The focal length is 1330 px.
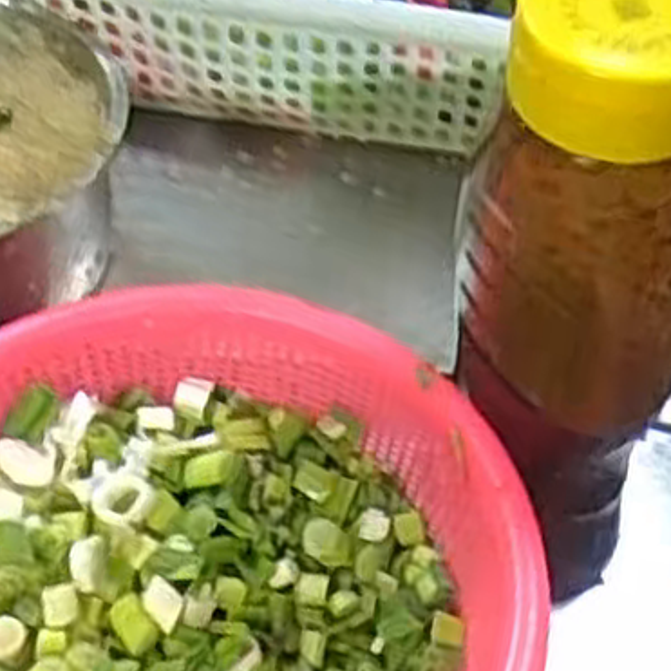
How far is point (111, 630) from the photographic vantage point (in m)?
0.421

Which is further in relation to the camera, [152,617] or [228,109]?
[228,109]

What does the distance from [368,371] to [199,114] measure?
0.181 metres

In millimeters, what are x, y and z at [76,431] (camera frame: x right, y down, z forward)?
(-84, 31, 434)

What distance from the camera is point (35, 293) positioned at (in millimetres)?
473

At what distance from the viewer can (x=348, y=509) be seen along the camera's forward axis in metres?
0.439

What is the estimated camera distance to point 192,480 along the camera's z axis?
441 mm

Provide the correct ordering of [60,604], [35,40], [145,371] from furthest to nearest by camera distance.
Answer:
[35,40] → [145,371] → [60,604]

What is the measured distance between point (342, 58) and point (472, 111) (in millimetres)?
60

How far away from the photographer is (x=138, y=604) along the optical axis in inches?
16.53

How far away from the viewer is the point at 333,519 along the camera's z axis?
437 millimetres

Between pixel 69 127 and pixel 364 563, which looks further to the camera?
pixel 69 127

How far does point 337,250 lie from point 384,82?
0.228 ft

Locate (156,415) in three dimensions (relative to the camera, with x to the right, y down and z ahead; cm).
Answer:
(-6.0, 2.7, 44.7)

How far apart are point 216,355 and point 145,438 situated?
37 millimetres

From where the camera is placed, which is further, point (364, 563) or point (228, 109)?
point (228, 109)

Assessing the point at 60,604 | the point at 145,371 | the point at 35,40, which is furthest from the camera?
the point at 35,40

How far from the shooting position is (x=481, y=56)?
501 millimetres

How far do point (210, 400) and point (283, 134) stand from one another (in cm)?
16.1

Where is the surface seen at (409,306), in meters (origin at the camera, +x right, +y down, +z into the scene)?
(0.029, -0.011, 0.516)

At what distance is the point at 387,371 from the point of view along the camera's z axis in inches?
17.09

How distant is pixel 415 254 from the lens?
54.1 cm
